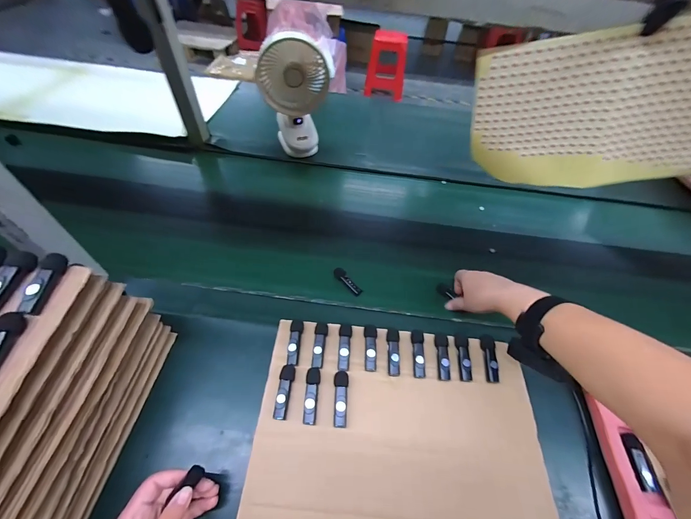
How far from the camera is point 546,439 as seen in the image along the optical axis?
408 mm

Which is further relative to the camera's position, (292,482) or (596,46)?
(292,482)

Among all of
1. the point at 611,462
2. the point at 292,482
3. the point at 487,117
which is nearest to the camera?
the point at 487,117

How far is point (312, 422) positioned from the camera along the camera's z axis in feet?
1.191

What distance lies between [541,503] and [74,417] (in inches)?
20.22

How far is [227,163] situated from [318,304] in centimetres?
52.1

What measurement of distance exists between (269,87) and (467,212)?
1.733 ft

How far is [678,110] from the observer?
225 millimetres

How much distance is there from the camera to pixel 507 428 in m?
0.377

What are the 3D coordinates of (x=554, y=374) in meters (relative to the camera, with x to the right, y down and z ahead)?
(0.253, 0.139, 0.361)

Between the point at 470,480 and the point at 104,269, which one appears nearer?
the point at 470,480

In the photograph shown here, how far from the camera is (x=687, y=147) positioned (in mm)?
244

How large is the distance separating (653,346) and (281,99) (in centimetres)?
73.2

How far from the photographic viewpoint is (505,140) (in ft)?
0.874

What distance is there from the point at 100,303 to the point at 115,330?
0.120 feet

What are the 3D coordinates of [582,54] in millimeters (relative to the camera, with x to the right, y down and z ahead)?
(165, -143, 208)

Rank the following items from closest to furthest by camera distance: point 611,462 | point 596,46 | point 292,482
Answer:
point 596,46 < point 292,482 < point 611,462

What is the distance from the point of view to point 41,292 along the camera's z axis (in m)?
0.293

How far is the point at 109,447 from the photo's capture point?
0.361 m

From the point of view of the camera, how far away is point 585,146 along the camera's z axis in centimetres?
25.3

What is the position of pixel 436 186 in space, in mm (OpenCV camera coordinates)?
(230, -184, 756)

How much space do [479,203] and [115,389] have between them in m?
0.759

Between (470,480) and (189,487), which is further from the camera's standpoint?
(470,480)
